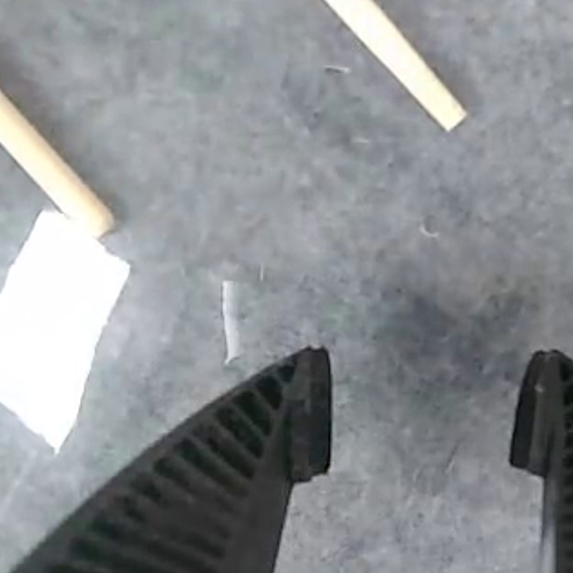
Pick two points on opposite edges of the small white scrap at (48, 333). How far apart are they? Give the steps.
True span ≈ 3.5 cm
Edges: (7, 405), (99, 245)
Apparent span = sqrt((99 - 7)^2 + (405 - 245)^2) = 185 px
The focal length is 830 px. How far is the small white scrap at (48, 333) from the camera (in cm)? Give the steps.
Depth = focal length * true span / apparent span = 830 * 3.5 / 185 = 15.7 cm
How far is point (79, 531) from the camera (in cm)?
8.5
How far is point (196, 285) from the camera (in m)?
0.15
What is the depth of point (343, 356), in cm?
14.7
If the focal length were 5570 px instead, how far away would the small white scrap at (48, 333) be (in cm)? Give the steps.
Depth = focal length * true span / apparent span = 5570 * 3.5 / 185 = 105.4 cm
